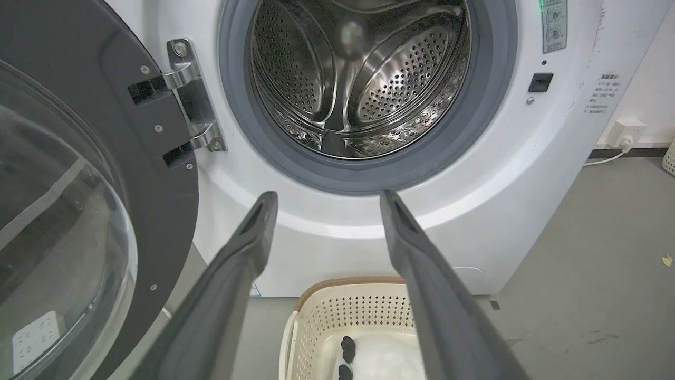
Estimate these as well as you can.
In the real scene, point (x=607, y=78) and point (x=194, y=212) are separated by 51.7 centimetres, point to point.
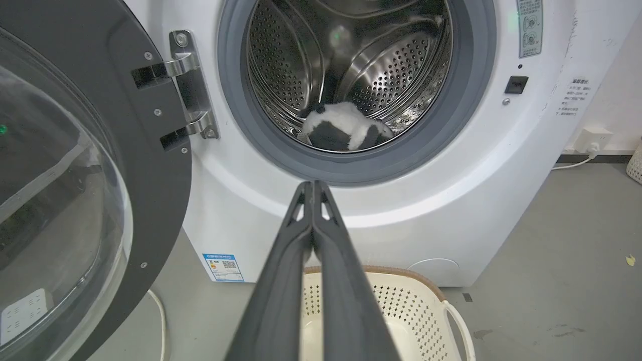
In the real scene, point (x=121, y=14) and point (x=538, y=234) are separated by 101.5 centimetres, point to point.
